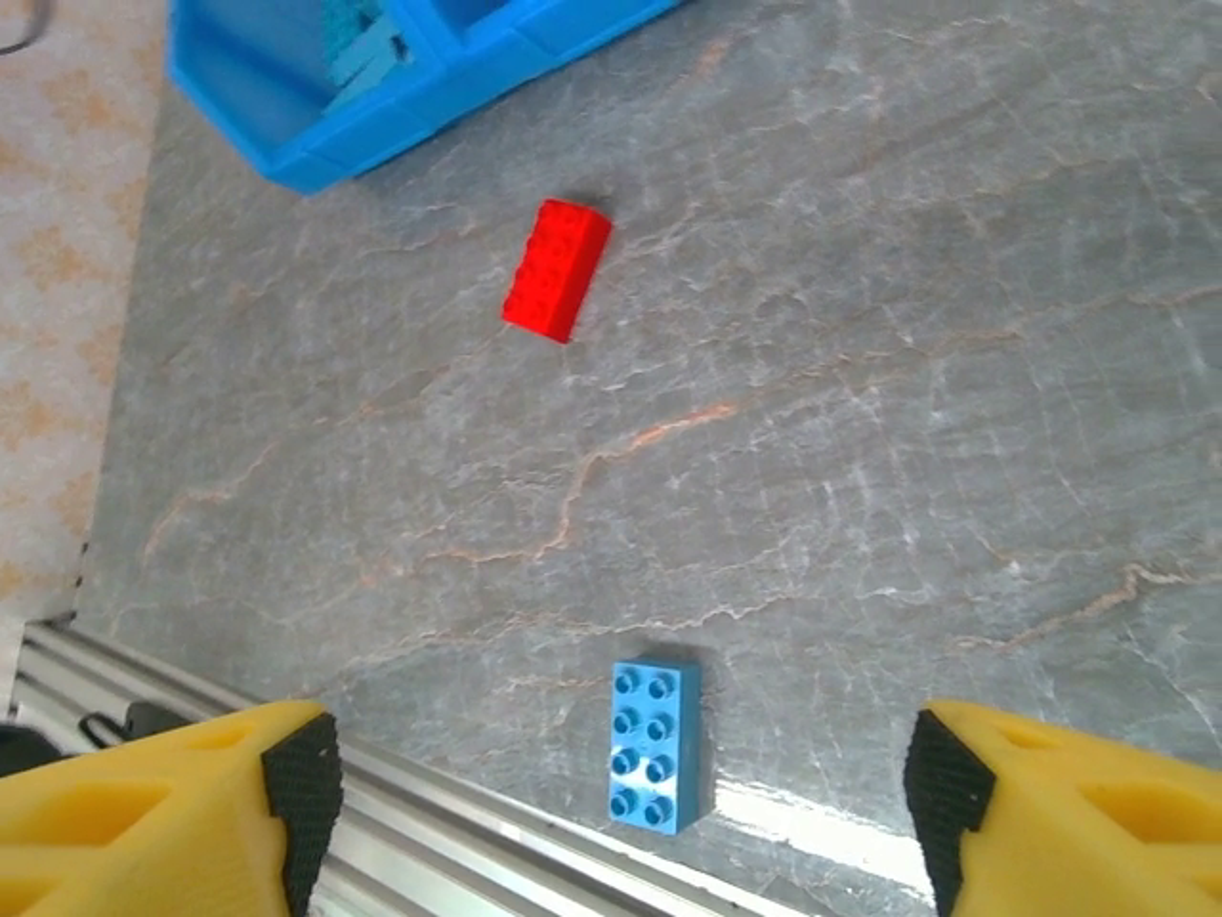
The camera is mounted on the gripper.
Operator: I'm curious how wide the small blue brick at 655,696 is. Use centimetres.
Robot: Best guess: 3.5 cm.
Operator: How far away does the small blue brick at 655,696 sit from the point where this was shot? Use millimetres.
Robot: Approximately 299 mm.
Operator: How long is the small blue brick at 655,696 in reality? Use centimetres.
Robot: Approximately 6.5 cm.
